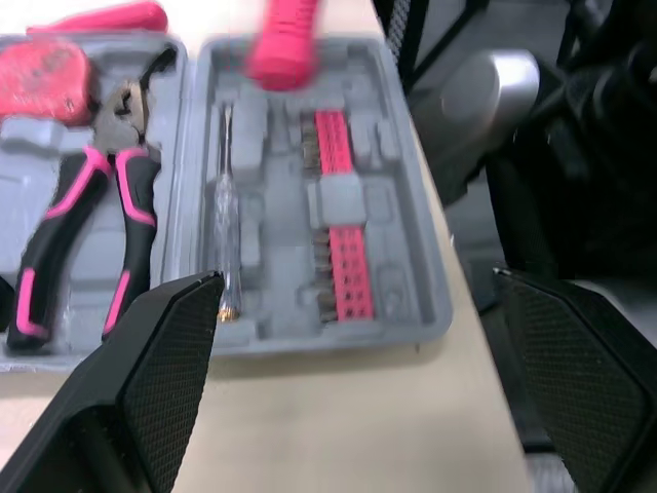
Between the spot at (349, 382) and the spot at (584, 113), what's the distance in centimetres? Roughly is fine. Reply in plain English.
26 cm or so.
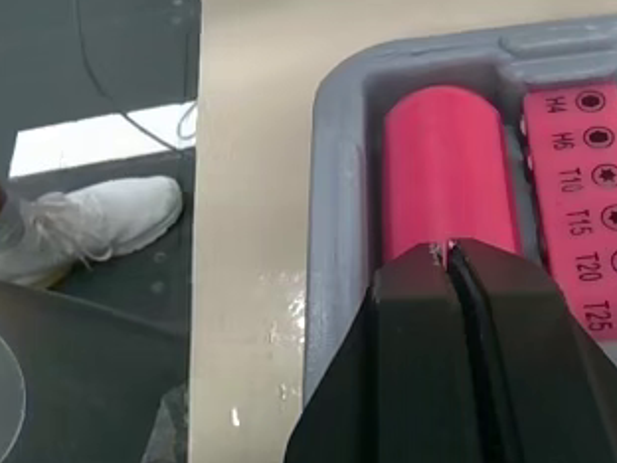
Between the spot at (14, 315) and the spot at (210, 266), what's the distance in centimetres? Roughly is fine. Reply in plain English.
11 cm or so.
